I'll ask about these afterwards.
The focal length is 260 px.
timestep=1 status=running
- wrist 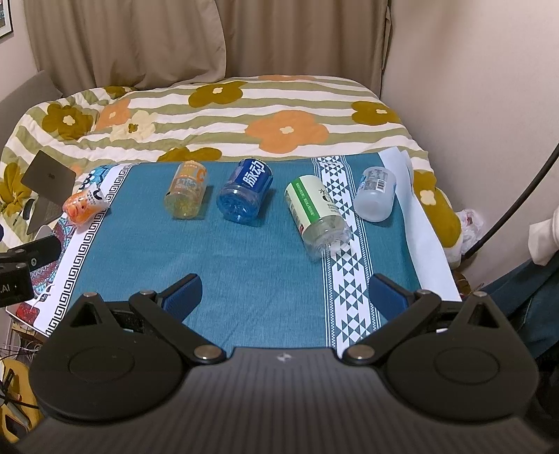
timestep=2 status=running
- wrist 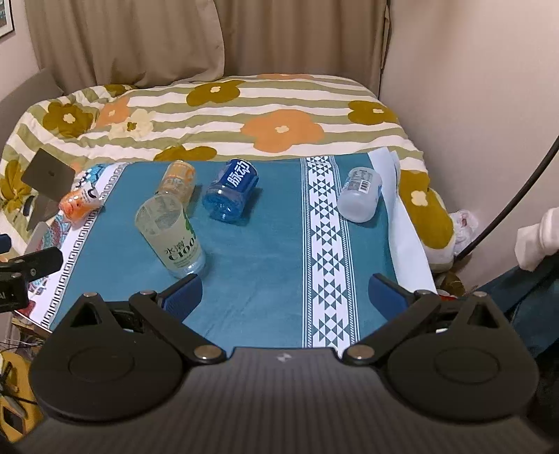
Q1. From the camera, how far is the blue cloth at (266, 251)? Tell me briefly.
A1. Depth: 0.372m.

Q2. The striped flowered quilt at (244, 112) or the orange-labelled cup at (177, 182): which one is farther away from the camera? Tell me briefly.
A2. That would be the striped flowered quilt.

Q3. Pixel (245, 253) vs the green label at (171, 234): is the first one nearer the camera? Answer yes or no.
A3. No.

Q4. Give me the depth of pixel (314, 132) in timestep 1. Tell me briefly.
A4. Somewhere near 0.891m.

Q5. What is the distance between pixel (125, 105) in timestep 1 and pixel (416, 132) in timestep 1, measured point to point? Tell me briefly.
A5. The distance is about 1.457m.

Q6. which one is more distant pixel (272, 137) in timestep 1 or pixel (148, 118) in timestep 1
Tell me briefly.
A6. I'd go with pixel (148, 118) in timestep 1.

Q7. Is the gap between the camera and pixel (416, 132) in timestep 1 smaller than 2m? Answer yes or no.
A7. Yes.

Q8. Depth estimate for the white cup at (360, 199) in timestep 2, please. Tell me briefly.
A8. I'd estimate 0.367m.

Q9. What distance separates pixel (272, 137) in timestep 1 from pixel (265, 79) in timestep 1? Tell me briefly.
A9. Somewhere around 0.546m.

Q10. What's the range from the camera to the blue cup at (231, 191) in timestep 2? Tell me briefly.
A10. About 0.370m.

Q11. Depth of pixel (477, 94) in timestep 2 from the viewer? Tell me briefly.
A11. It's roughly 0.596m from the lens.

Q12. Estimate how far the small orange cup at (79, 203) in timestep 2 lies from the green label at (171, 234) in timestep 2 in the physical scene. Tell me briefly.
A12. Around 0.275m.

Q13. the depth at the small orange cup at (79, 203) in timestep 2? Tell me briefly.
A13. It's roughly 0.376m from the lens.

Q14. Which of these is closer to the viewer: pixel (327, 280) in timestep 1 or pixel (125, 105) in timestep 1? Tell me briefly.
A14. The nearer one is pixel (327, 280) in timestep 1.

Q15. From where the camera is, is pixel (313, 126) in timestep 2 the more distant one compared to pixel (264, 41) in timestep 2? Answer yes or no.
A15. No.

